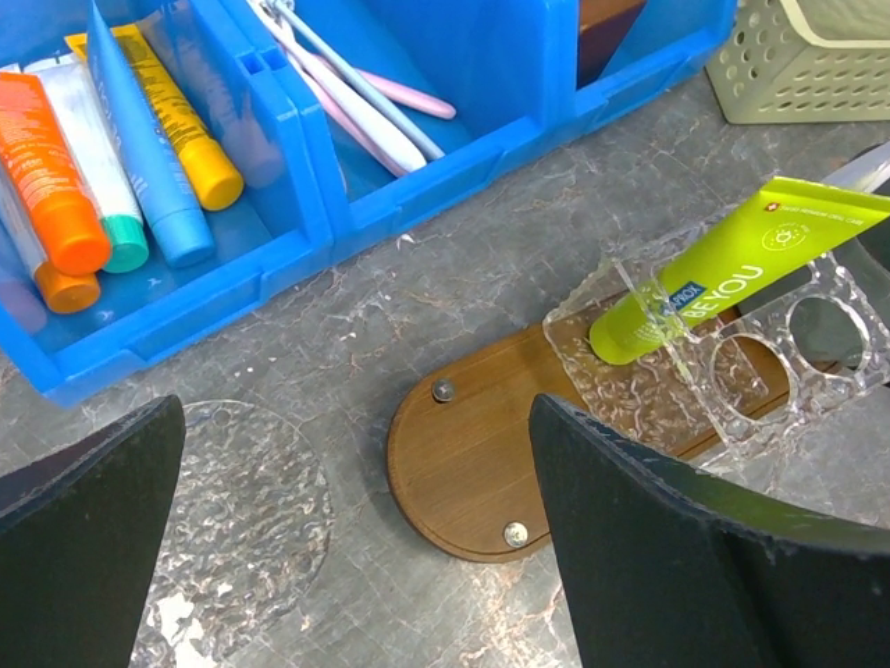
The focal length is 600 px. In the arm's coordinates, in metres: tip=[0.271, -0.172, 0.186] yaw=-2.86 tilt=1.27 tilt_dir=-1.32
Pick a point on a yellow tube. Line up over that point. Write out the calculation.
Yellow tube: at (803, 216)
Spot straight below the gripper: (323, 499)
Offset right in the image ≈ 0.152 m
Offset up in the image ≈ 0.073 m
Image right, in the arm's axes = (cos(yaw), sin(yaw)) = (cos(-2.86), sin(-2.86)) = (-0.961, -0.278)
Image up, in the arm's axes = (-sin(yaw), cos(yaw)) = (0.278, -0.961)
Move = offset right · image right + offset up · image up = 0.152 · (-0.961, -0.278) + 0.073 · (0.278, -0.961) = (-0.126, -0.112) m
Goal = tip + move = (0.271, -0.172) + (-0.126, -0.112) = (0.145, -0.284) m
Length of the move = √((-0.126)² + (-0.112)²) = 0.169 m
Lined up before moving (within 0.02 m)? 0.169 ≥ 0.02, so no
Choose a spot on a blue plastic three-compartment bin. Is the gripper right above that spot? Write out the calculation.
Blue plastic three-compartment bin: at (483, 52)
Spot straight below the gripper: (323, 499)
Offset right in the image ≈ 0.084 m
Offset up in the image ≈ 0.242 m
Image right, in the arm's axes = (cos(yaw), sin(yaw)) = (cos(-2.86), sin(-2.86)) = (-0.961, -0.278)
Image up, in the arm's axes = (-sin(yaw), cos(yaw)) = (0.278, -0.961)
Move = offset right · image right + offset up · image up = 0.084 · (-0.961, -0.278) + 0.242 · (0.278, -0.961) = (-0.013, -0.256) m
Goal = tip + move = (0.271, -0.172) + (-0.013, -0.256) = (0.258, -0.428) m
Length of the move = √((-0.013)² + (-0.256)²) = 0.256 m
Lined up (within 0.02 m)? 0.256 ≥ 0.02, so no
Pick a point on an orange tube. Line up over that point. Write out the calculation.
Orange tube: at (4, 96)
Spot straight below the gripper: (323, 499)
Offset right in the image ≈ -0.178 m
Offset up in the image ≈ 0.202 m
Image right, in the arm's axes = (cos(yaw), sin(yaw)) = (cos(-2.86), sin(-2.86)) = (-0.961, -0.278)
Image up, in the arm's axes = (-sin(yaw), cos(yaw)) = (0.278, -0.961)
Move = offset right · image right + offset up · image up = -0.178 · (-0.961, -0.278) + 0.202 · (0.278, -0.961) = (0.227, -0.145) m
Goal = tip + move = (0.271, -0.172) + (0.227, -0.145) = (0.498, -0.317) m
Length of the move = √(0.227² + (-0.145)²) = 0.269 m
Lined up before moving (within 0.02 m)? 0.269 ≥ 0.02, so no
